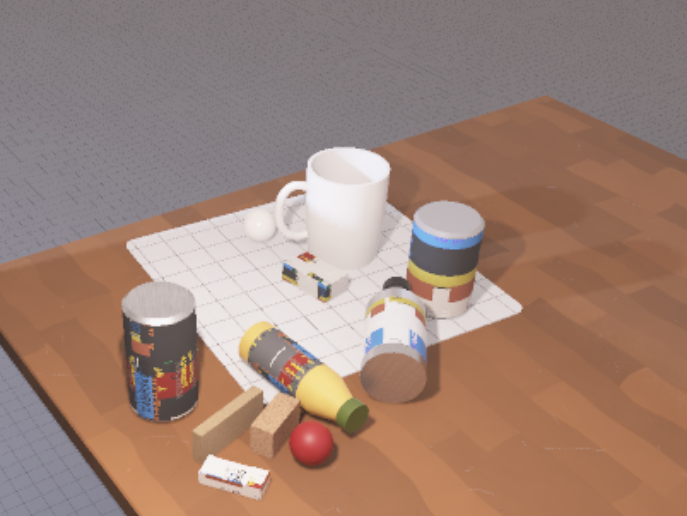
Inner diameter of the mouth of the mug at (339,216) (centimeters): 8.5
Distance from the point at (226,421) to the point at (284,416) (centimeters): 5.3
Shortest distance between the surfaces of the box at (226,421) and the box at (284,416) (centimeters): 1.1
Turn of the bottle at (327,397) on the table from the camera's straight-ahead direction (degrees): 46
